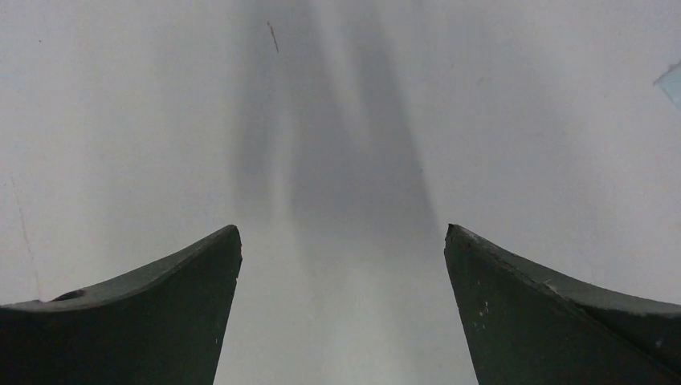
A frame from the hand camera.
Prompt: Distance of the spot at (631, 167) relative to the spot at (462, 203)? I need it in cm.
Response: 8.8 cm

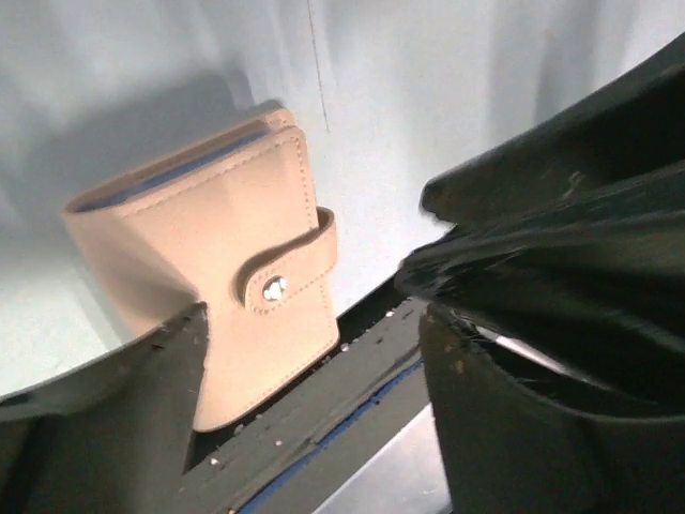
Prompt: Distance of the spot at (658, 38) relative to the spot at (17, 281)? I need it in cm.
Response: 40.8 cm

